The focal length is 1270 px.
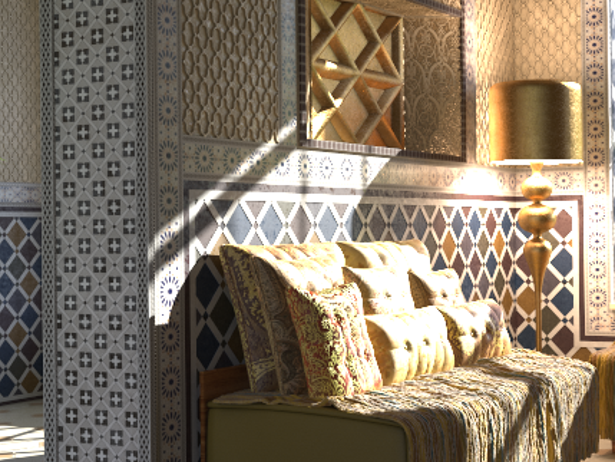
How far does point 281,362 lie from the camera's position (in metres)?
6.85

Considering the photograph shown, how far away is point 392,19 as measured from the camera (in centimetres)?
953

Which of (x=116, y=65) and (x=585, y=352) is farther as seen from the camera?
(x=585, y=352)

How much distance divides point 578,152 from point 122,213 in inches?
171

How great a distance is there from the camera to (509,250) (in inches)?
423

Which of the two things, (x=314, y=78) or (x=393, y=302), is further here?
(x=314, y=78)

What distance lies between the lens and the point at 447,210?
382 inches

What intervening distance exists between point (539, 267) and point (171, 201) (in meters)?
4.02

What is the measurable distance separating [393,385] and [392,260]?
4.31 feet

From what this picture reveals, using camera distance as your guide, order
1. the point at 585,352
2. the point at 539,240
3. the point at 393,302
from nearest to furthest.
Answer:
the point at 393,302, the point at 539,240, the point at 585,352

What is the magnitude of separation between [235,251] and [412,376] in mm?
1295

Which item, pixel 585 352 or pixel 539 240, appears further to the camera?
pixel 585 352

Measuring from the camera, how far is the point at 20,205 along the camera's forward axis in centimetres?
1303

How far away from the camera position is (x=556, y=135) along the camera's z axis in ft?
31.5

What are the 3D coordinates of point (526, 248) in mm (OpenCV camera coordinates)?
(1726, 142, 9888)

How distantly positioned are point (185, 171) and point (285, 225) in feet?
3.39

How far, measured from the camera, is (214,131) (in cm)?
711

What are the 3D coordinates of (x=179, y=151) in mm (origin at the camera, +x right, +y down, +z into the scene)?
(-669, -423, 6852)

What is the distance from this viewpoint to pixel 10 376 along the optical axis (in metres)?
12.9

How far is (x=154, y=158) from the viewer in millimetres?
6671

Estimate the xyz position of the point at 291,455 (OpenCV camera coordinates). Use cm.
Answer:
(-8, 115, 659)

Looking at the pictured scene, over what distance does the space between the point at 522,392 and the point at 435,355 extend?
1.89 ft

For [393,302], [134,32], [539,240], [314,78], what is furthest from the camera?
[539,240]
